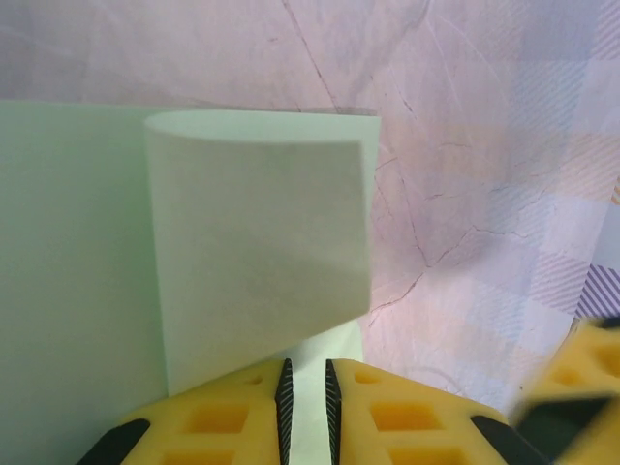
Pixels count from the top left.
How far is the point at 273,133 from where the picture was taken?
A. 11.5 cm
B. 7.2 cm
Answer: B. 7.2 cm
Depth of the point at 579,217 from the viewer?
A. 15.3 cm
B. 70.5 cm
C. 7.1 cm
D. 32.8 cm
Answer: D. 32.8 cm
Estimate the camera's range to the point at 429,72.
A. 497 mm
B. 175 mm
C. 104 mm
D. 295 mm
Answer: C. 104 mm
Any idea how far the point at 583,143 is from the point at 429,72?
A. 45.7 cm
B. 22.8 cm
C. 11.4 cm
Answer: B. 22.8 cm
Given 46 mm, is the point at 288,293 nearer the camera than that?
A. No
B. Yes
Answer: A. No
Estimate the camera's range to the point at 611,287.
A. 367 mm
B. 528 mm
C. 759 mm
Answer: B. 528 mm
